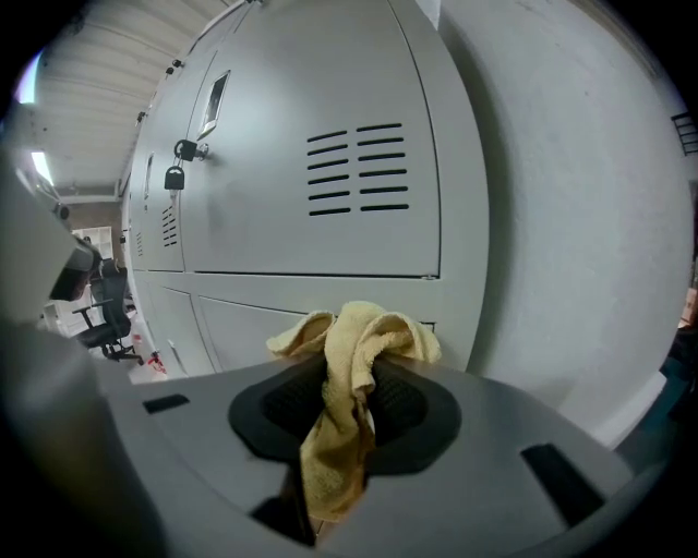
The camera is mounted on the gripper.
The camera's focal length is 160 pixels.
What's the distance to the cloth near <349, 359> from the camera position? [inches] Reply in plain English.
The camera is separated from the cloth near <349, 359> by 3.8 inches.
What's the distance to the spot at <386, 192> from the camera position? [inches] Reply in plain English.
The camera is separated from the spot at <386, 192> by 3.6 inches.
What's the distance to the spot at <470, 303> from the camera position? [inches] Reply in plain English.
The camera is separated from the spot at <470, 303> by 3.5 inches.
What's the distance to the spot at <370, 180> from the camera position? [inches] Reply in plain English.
The camera is separated from the spot at <370, 180> by 3.6 inches.
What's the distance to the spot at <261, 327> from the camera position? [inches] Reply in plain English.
The camera is separated from the spot at <261, 327> by 5.6 inches.
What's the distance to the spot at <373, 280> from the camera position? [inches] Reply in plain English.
The camera is separated from the spot at <373, 280> by 4.1 inches.
